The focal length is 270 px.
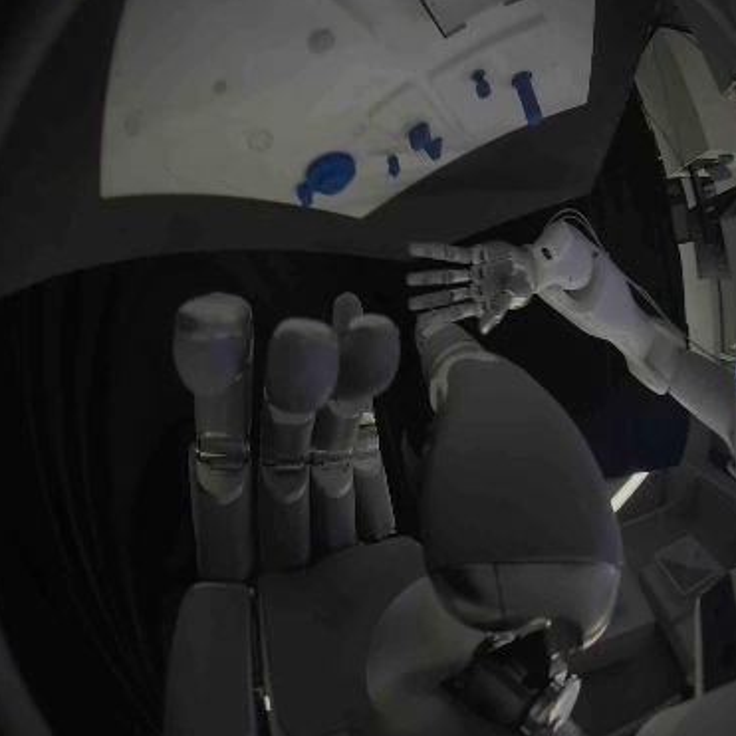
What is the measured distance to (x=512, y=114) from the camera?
9.32 inches

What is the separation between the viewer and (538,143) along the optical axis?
1.000 ft

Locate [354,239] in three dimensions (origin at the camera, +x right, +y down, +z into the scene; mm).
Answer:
(-32, -224, 558)

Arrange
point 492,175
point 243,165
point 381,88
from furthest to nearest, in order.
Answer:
point 492,175 → point 243,165 → point 381,88

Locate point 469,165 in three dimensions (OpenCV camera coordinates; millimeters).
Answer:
(152, -257, 356)

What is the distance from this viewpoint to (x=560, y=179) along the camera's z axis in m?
0.428

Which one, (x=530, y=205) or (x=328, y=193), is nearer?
(x=328, y=193)

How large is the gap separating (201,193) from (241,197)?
0.052m

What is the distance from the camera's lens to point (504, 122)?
25.3cm

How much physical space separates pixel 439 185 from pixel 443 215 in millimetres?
150

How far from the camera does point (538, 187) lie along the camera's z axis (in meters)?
0.465

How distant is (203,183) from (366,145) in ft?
0.601

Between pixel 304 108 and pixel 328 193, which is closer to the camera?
pixel 304 108

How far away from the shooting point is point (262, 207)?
33.0cm

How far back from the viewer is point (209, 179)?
0.770ft

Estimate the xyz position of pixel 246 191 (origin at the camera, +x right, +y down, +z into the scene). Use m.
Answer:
(-0.148, -0.170, 0.282)

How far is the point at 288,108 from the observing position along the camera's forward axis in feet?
0.616

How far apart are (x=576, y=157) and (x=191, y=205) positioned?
61.2 cm

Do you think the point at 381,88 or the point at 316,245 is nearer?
the point at 381,88

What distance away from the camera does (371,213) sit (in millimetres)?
458

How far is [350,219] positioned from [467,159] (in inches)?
8.50

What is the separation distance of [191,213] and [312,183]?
0.153 m

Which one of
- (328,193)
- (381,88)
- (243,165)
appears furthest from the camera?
(328,193)
